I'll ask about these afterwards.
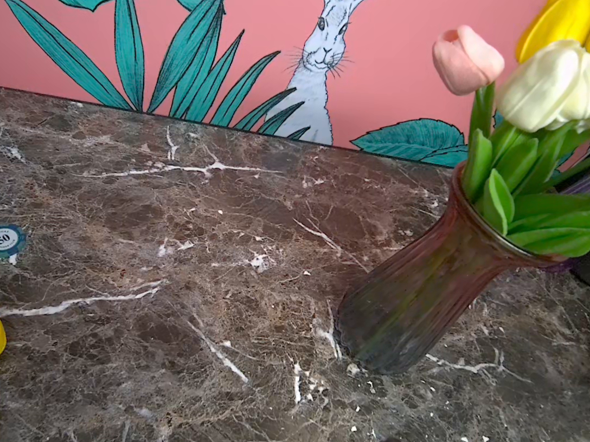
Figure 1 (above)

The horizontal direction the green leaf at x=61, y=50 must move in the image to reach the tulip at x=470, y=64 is right.
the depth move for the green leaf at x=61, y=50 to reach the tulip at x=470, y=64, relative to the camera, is closer
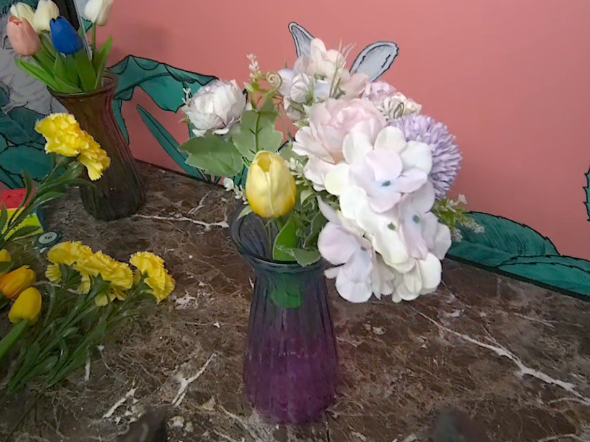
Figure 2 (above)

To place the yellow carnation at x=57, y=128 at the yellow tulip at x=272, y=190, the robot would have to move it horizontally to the right in the image.
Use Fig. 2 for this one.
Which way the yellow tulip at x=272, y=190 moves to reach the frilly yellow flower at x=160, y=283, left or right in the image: left.
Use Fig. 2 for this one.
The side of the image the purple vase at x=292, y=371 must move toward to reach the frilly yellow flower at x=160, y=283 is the left.
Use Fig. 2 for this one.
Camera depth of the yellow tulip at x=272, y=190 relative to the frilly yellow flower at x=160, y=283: closer.
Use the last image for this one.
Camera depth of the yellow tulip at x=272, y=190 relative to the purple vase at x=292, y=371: closer.
